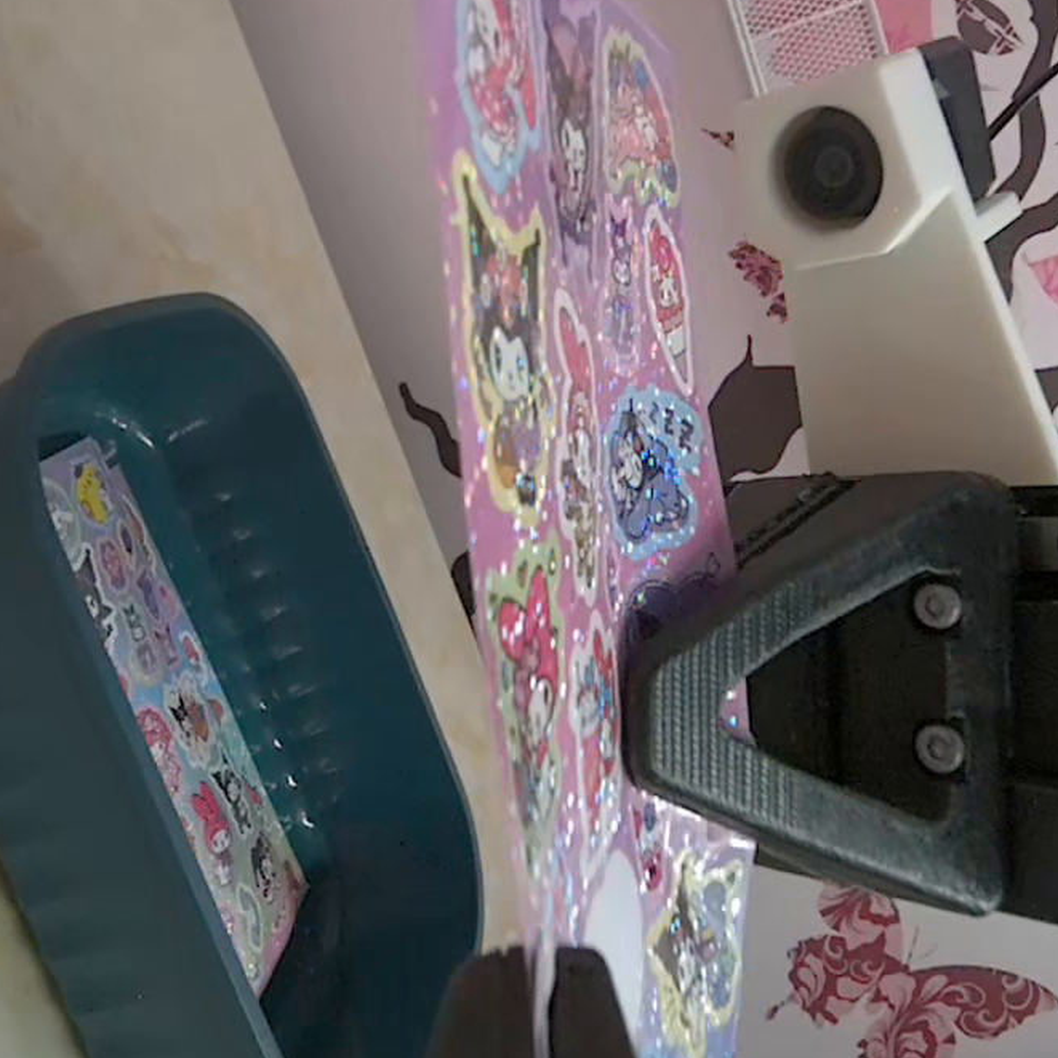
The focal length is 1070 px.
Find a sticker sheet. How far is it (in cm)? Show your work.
Position in the image: (135, 605)
Edges: (68, 447), (283, 947)
Size in the image = sqrt((283 - 68)^2 + (947 - 447)^2) = 544 px
Physical size: about 18.2 cm
Distance = focal length * physical size / size in the image = 1070 * 18.2 / 544 = 35.8 cm
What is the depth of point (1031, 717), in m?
0.179
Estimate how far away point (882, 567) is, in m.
0.166
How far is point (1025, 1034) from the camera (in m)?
0.737
